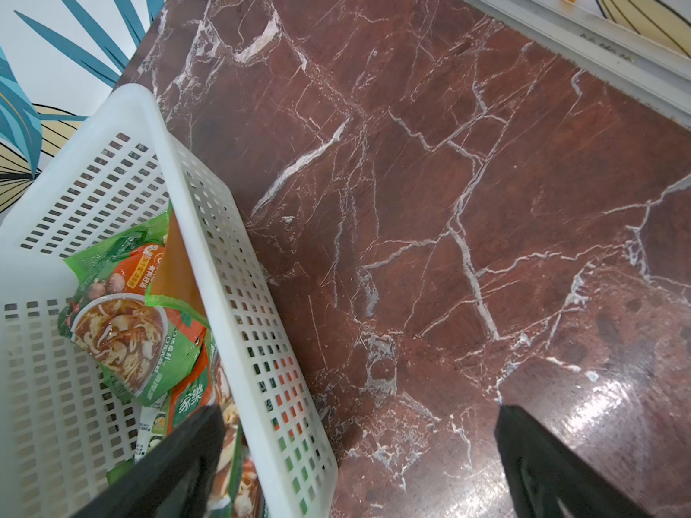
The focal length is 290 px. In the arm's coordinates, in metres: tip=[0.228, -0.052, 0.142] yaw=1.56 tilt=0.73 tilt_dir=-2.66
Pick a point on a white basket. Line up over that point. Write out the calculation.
White basket: at (61, 432)
Going straight down, the gripper lands at: (428, 357)
Error right in the image ~ -0.314 m
Error up in the image ~ -0.070 m
Image right, in the arm's axes = (cos(yaw), sin(yaw)) = (cos(1.56), sin(1.56)) = (0.011, 1.000)
Image up, in the arm's axes = (-sin(yaw), cos(yaw)) = (-1.000, 0.011)
Move = error right * image right + error up * image up = -0.314 * (0.011, 1.000) + (-0.070) * (-1.000, 0.011) = (0.067, -0.315) m
Target = tip + move = (0.228, -0.052) + (0.067, -0.315) = (0.295, -0.367) m
Distance to move = sqrt(0.067**2 + (-0.315)**2) = 0.322 m
Lined up before moving (within 0.02 m)? 0.322 >= 0.02, so no
